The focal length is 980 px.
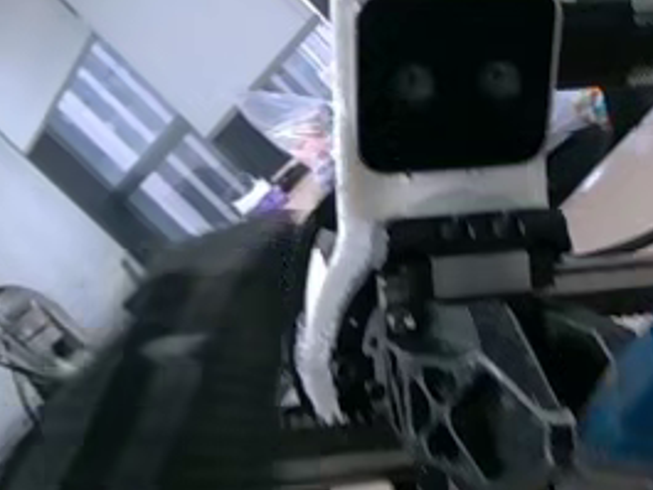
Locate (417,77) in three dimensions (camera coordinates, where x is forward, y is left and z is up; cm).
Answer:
(19.7, -1.9, 3.4)

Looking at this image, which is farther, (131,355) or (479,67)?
(479,67)

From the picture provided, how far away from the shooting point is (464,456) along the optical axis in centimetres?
19.1

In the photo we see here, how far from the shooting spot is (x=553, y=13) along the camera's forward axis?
7.43 inches

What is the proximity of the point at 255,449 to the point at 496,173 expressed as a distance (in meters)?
0.133

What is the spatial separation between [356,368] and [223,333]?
14.7 centimetres

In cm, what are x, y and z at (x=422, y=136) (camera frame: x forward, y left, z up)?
(20.4, -2.0, 2.3)

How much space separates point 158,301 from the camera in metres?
0.085

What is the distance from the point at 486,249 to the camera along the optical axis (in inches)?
8.03

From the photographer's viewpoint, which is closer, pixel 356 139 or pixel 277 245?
pixel 277 245

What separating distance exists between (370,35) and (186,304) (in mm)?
120

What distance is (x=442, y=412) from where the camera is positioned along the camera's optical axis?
0.629 feet

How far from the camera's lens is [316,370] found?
23.7cm

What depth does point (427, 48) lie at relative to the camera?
0.193 m

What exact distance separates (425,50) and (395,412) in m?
0.079

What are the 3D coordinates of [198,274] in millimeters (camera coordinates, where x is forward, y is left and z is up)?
(89, 11, -2)

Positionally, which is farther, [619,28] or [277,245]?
[619,28]

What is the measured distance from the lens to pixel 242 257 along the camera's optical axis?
92 millimetres

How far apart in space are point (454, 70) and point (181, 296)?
0.404 feet

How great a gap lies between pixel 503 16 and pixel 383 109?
0.032 metres

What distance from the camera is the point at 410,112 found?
201mm
